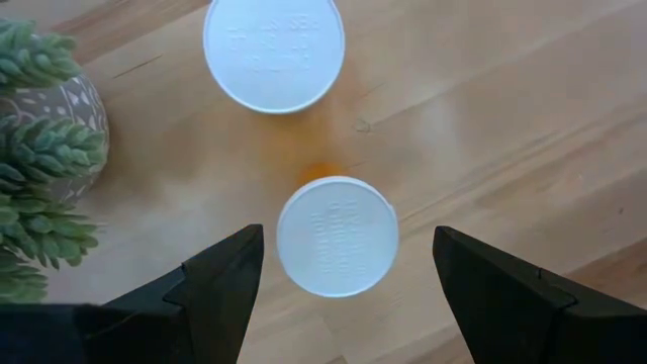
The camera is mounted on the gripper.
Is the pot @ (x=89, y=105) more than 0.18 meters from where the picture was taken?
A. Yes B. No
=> B
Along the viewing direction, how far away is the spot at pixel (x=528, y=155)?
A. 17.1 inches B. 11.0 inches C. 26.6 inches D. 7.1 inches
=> D
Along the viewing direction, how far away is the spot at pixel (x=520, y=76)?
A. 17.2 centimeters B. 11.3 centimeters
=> A
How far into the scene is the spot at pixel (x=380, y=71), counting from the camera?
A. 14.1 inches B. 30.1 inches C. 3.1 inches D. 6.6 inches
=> D
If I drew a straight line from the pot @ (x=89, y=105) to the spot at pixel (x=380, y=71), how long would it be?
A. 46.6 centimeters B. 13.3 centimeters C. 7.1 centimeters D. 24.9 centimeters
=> B
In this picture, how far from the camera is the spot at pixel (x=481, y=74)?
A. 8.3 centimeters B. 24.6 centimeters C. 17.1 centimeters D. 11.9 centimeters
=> C
